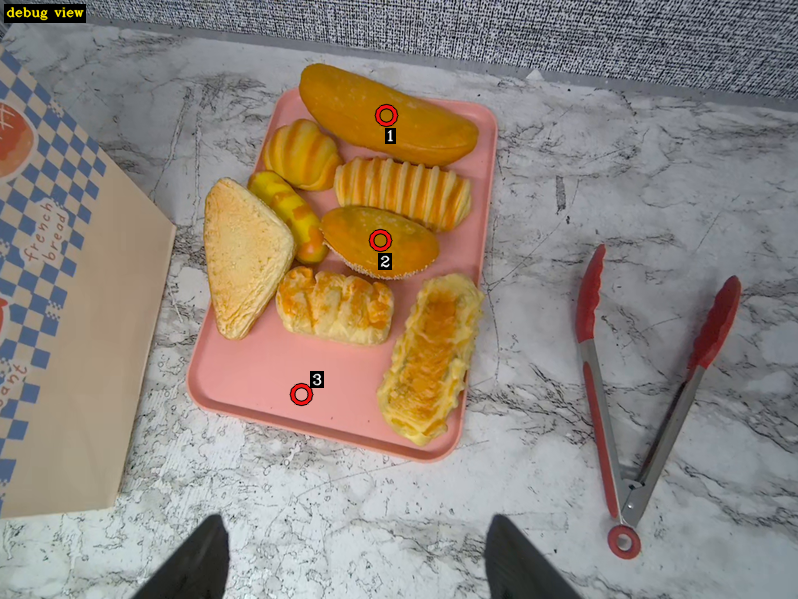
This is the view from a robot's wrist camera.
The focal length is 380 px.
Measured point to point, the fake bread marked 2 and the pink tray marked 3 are 0.157m apart.
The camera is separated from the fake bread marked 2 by 0.350m.
